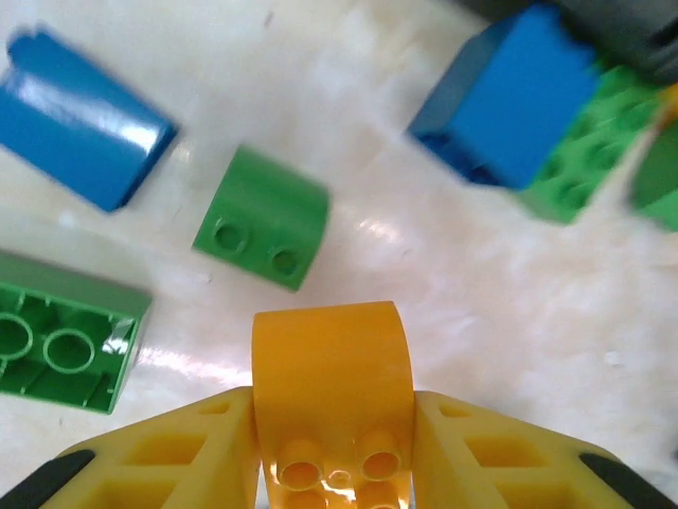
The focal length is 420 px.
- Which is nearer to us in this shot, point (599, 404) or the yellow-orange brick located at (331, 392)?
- The yellow-orange brick located at (331, 392) is closer to the camera.
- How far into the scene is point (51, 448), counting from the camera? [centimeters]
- 14.2 centimeters, roughly.
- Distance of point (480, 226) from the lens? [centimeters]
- That's 15.7 centimeters.
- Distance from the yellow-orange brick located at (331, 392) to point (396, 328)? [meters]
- The distance is about 0.020 meters.
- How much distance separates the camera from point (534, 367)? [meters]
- 0.178 meters.
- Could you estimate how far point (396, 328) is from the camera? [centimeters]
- The depth is 9.2 centimeters.
